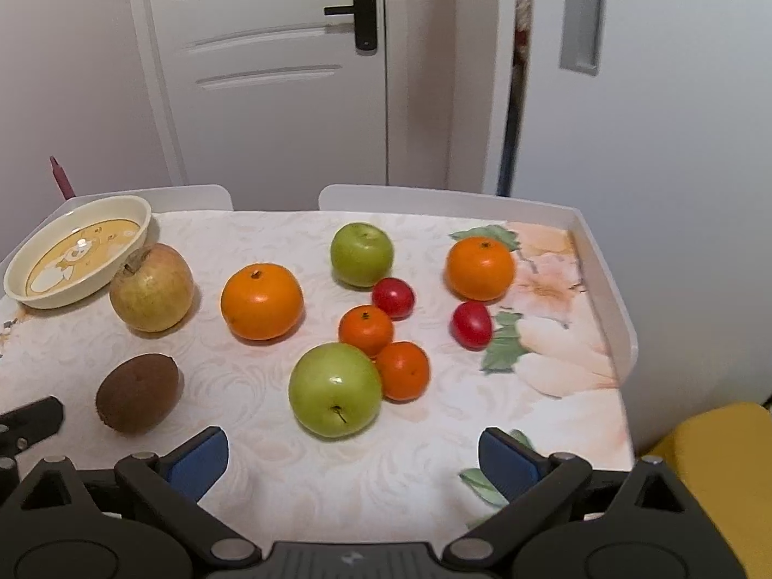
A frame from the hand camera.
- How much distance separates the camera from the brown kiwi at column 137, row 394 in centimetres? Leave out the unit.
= 23.4
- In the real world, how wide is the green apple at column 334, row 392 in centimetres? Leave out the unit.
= 5.3
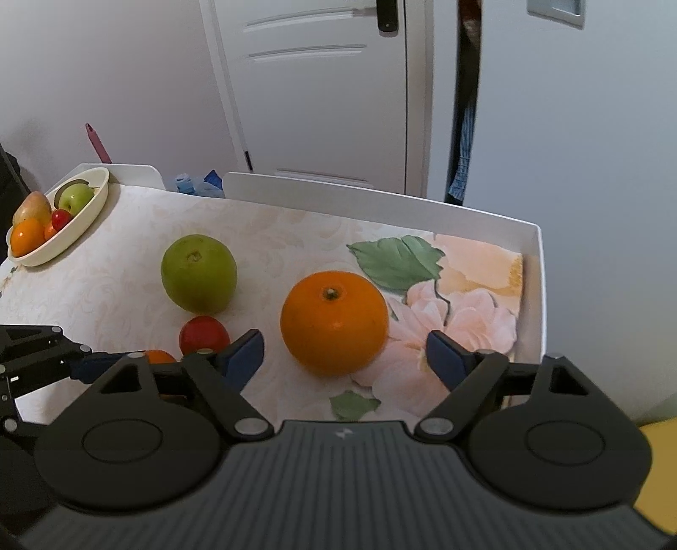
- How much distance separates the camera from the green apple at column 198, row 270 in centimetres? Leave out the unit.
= 17.8
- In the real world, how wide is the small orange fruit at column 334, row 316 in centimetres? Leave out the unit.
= 5.6
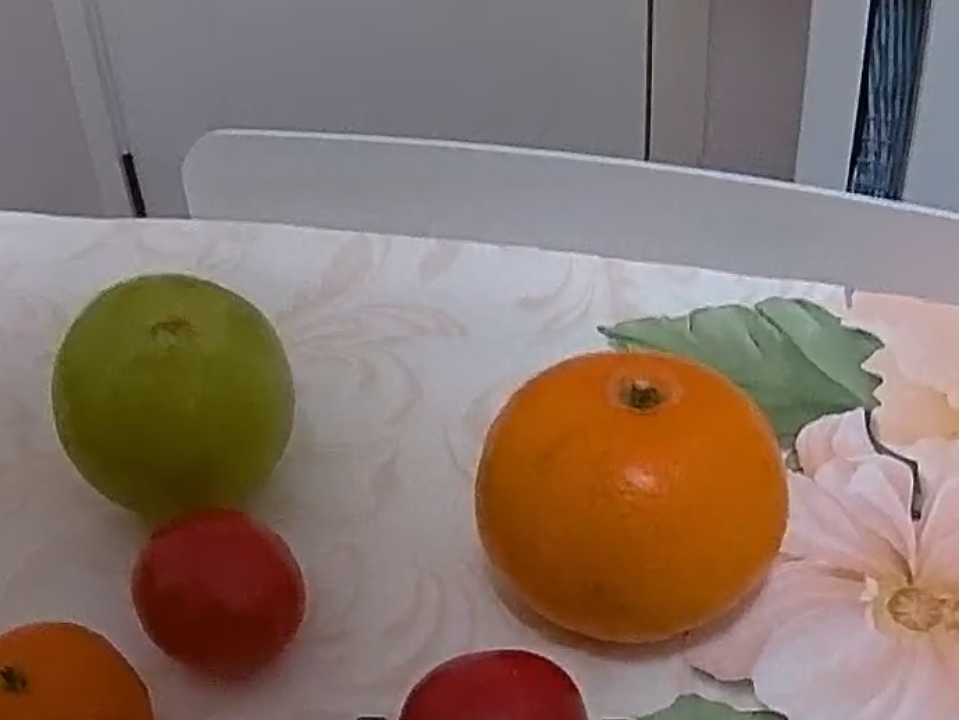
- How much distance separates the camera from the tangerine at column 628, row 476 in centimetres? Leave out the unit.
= 17.3
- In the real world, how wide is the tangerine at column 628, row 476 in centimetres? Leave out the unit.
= 5.6
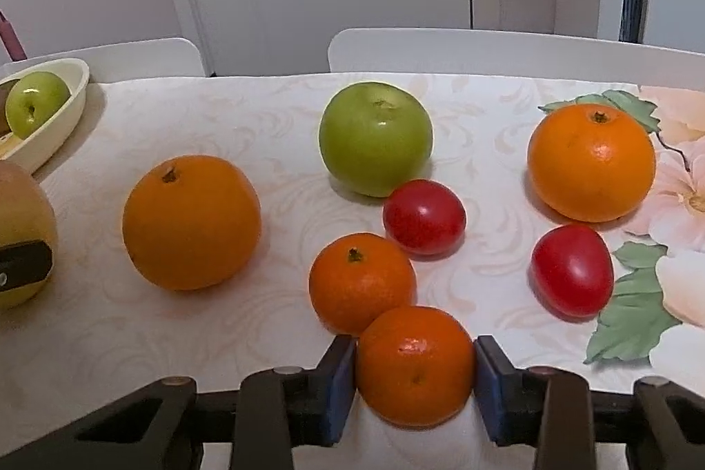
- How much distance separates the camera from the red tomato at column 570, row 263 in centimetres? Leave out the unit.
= 17.9
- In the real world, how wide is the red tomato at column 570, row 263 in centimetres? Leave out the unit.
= 3.0
